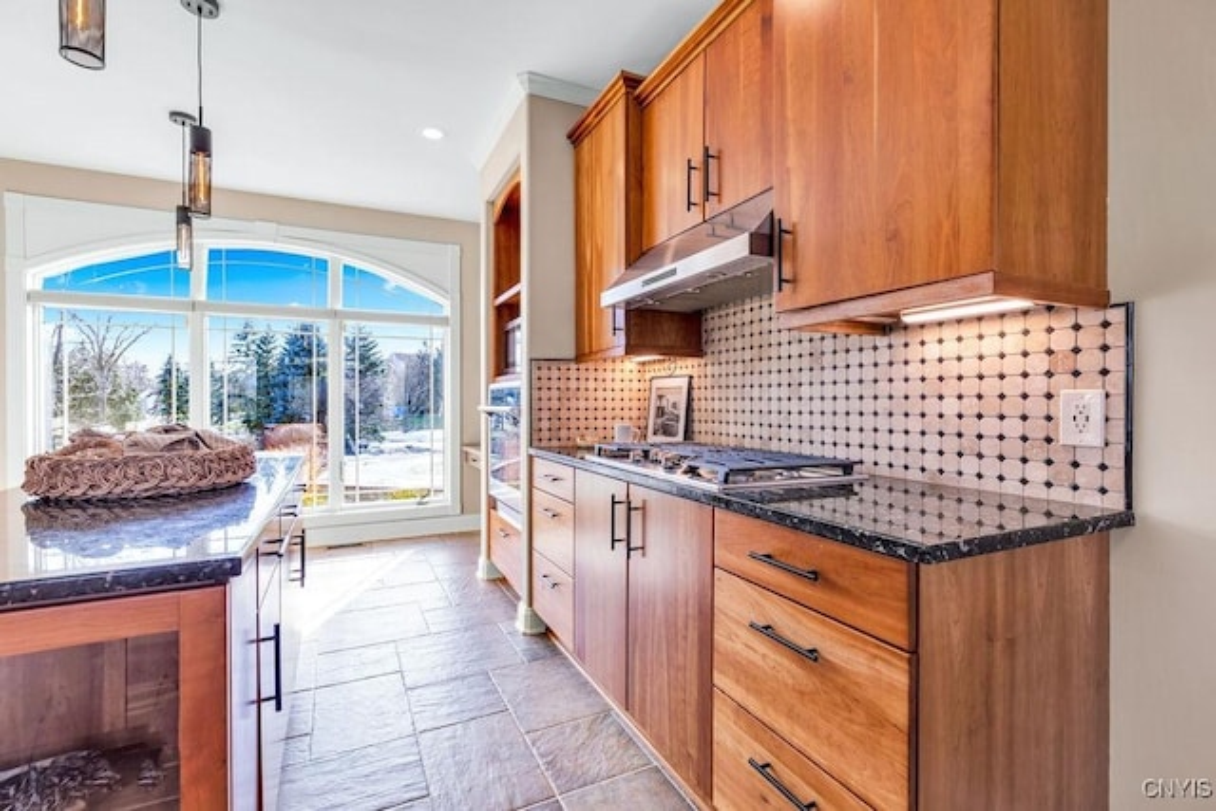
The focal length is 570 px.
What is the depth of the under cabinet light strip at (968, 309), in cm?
137.3
